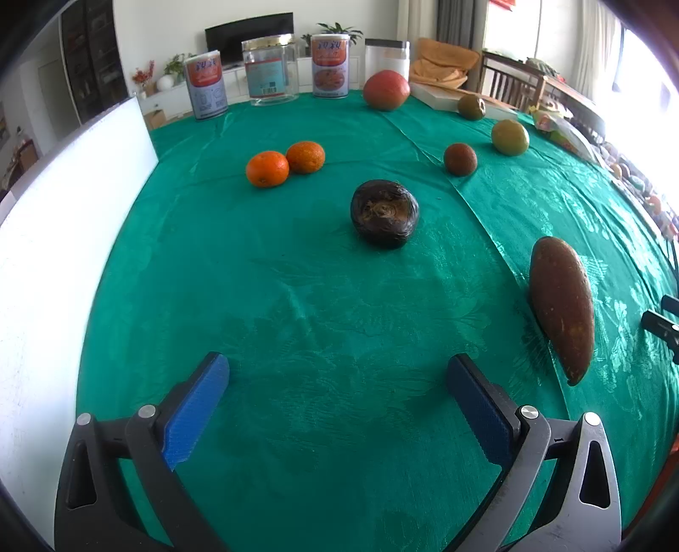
1. Work out how far the surface at (304, 417) is from the camera's viewpoint.
(A) 7.0 in (B) 2.2 in (C) 3.9 in
C
2. Can you tell how far the brownish fruit located at (471, 106) is from the camera?
(A) 8.0 in (B) 12.3 in
B
3. Which one is closer up, the small reddish fruit located at (459, 158) or the green-yellow fruit located at (510, 137)?
(A) the small reddish fruit (B) the green-yellow fruit
A
4. Checking: how far is the dark wrinkled round fruit located at (385, 212) from my camera right now?
(A) 9.7 in (B) 3.3 in (C) 1.9 in (D) 5.6 in
D
5. checking depth order, the long brown sweet potato located at (560, 308) or the red apple located at (386, 90) nearer the camera?
(A) the long brown sweet potato (B) the red apple
A
6. Taking depth into account, what's the distance between the red apple located at (386, 90) and the dark wrinkled round fruit located at (385, 212)?
(A) 10.4 in (B) 5.3 in (C) 20.3 in (D) 39.5 in
A
